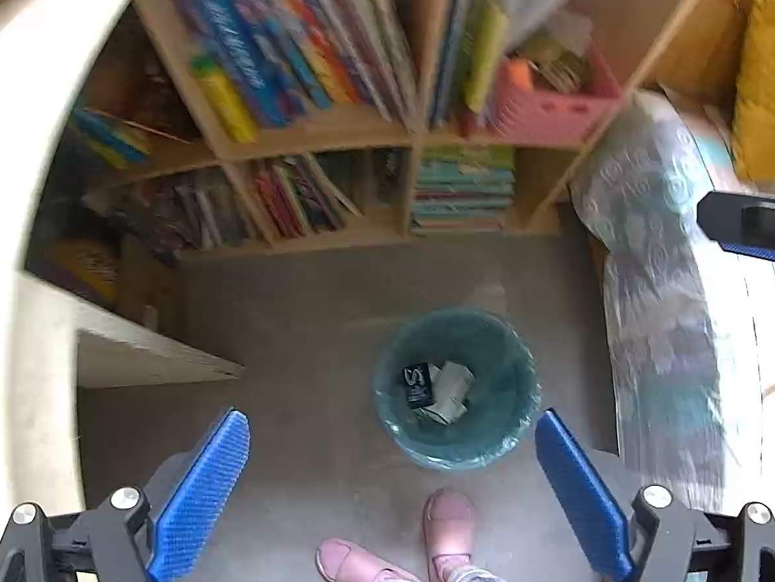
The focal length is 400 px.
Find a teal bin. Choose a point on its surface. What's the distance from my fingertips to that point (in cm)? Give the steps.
Where the fingertips would meet: pixel (390, 416), depth: about 13.1 cm
Teal bin: pixel (475, 338), depth: about 68.6 cm
Forward = object depth - fingertip depth = 68.6 - 13.1 = 55.5 cm
Right of the fingertips: about 14.7 cm
Down from the fingertips: about 1.2 cm
Straight-line distance = sqrt(forward^2 + right^2 + down^2) = sqrt(55.5^2 + 14.7^2 + 1.2^2) = 57.4 cm
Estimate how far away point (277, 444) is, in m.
0.819
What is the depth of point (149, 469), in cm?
77.3
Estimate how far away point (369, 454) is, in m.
0.827
